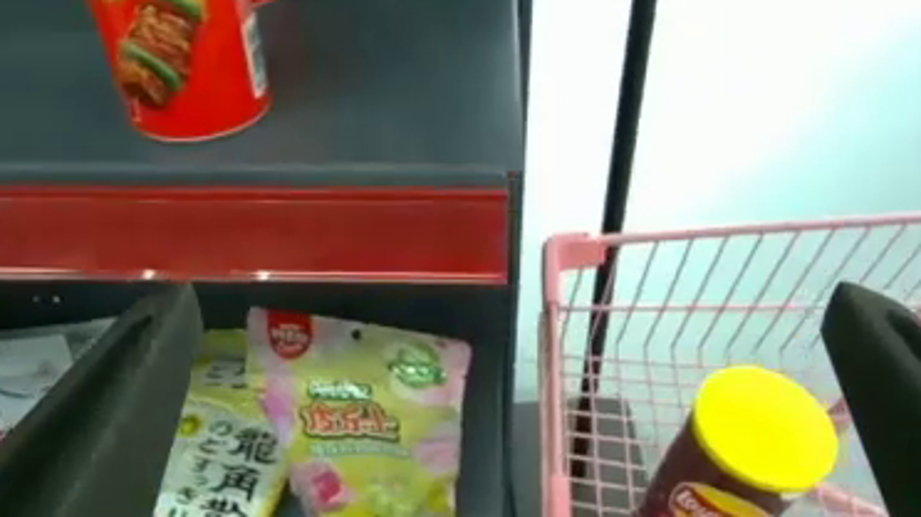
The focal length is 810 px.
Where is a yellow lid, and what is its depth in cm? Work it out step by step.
Location: (763, 426)
Edge pixels: (698, 396), (833, 464)
Span in pixels = √((833 - 698)² + (464 - 396)²) = 151 px
Real span ≈ 6.8 cm
Distance = focal length · real span / span in pixels = 810 · 6.8 / 151 = 36.5 cm
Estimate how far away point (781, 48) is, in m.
2.280
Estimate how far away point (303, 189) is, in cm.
33.8
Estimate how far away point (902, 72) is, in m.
2.204
